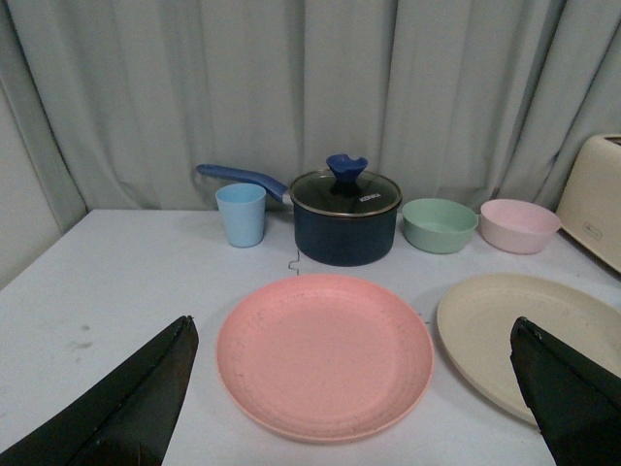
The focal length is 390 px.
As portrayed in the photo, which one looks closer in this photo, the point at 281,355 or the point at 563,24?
the point at 281,355

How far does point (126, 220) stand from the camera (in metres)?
0.693

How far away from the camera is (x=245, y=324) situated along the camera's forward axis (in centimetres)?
45.4

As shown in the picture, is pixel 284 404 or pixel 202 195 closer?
pixel 284 404

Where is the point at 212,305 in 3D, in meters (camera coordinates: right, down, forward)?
(-0.129, 0.087, 0.507)

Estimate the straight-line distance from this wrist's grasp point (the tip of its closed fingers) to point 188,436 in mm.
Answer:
318

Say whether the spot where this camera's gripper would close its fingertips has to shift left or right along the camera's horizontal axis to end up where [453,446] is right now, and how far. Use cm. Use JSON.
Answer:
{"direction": "right", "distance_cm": 11.9}

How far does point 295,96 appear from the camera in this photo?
0.589 meters

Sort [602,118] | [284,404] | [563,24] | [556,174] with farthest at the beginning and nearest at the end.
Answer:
[556,174] → [602,118] → [563,24] → [284,404]

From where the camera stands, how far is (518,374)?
9.6 centimetres

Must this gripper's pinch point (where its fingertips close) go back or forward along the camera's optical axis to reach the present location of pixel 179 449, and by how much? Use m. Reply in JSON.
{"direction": "forward", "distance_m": 0.237}

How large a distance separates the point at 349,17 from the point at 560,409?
0.548 m

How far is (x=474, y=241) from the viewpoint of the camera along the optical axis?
64.0 centimetres

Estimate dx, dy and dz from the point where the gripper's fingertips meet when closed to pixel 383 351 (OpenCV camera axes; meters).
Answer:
(0.074, 0.106, 0.333)

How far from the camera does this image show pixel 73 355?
0.432m

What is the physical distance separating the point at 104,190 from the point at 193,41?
0.321m

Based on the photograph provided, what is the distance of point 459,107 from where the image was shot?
1.953ft

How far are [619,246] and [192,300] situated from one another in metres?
0.599

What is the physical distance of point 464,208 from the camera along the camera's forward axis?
2.132 ft

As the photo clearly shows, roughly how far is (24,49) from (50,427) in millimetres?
673

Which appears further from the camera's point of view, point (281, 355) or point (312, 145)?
point (312, 145)

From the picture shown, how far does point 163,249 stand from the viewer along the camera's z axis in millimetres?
615

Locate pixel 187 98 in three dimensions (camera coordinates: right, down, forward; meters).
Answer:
(-0.188, -0.215, 0.592)

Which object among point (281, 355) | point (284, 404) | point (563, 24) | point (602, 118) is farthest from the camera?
point (602, 118)

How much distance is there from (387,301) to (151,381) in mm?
423

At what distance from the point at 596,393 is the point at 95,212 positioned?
0.800 m

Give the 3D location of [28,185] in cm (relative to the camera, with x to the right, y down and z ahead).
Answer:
(-42.8, -8.0, 58.3)
